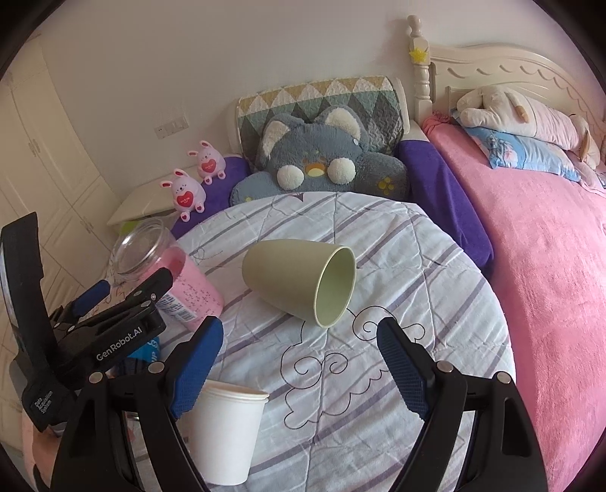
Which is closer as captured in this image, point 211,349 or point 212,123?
point 211,349

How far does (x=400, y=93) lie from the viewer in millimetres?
692

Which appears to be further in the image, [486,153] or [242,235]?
[486,153]

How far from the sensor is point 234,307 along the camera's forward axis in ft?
0.907

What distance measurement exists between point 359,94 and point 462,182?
512mm

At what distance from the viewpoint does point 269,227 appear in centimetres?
35.2

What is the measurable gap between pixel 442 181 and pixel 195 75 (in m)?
1.210

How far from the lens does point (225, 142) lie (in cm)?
114.1

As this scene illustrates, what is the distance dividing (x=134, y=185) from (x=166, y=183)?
1222mm

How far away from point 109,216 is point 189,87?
1341 millimetres

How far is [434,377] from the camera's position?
0.216 feet

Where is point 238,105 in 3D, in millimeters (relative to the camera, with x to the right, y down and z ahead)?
(-268, -687, 852)

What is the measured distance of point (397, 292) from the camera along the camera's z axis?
23.7 centimetres

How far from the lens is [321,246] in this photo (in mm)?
211

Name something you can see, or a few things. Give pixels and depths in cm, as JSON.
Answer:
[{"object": "quilted worktop", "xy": [417, 265], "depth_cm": 25.1}]

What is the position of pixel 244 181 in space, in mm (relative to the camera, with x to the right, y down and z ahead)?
(-202, -288, 819)

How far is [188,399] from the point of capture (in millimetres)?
70

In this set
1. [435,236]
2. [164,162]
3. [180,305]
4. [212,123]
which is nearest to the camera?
[180,305]
